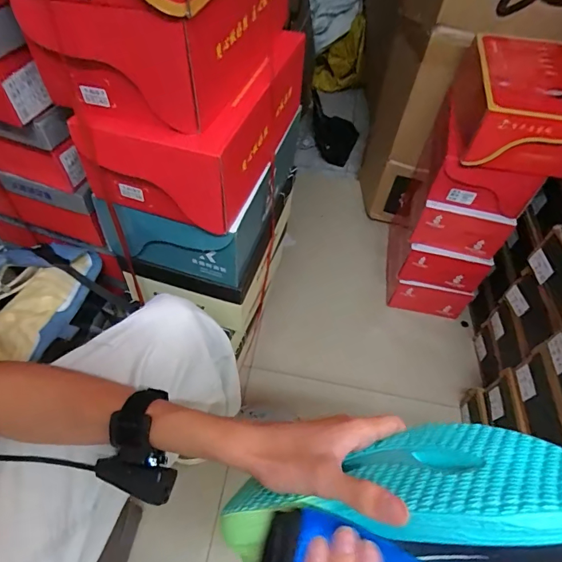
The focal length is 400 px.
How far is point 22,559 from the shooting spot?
33.6cm

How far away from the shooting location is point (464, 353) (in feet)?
3.712

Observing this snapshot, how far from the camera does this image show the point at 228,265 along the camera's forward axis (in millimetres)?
553

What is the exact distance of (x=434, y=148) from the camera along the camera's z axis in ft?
3.681

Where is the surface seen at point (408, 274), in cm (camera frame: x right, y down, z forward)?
(31.1, -1.1, 104.5)

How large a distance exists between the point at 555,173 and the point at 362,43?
1.131 meters

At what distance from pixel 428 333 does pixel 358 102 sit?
1100 millimetres

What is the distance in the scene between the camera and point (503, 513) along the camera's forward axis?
0.230m

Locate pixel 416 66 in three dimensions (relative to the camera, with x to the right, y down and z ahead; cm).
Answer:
(32.3, -52.1, 104.8)

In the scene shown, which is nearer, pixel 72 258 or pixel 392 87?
pixel 72 258

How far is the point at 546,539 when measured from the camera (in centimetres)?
22.9

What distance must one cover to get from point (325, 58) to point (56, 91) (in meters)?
1.466

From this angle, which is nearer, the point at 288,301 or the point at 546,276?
the point at 546,276

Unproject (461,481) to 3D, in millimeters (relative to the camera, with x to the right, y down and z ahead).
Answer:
(112, 127, 260)

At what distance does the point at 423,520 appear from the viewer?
24.3cm

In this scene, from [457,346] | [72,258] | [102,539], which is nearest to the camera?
[102,539]

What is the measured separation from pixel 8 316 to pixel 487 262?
3.170 ft

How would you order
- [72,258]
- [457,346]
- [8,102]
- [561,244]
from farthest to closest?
[457,346] → [561,244] → [72,258] → [8,102]

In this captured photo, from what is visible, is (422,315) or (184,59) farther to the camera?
(422,315)

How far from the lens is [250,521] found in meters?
0.300

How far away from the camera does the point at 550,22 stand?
918 millimetres

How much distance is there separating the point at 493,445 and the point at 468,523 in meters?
0.076

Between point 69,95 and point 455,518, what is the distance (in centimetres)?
52.0
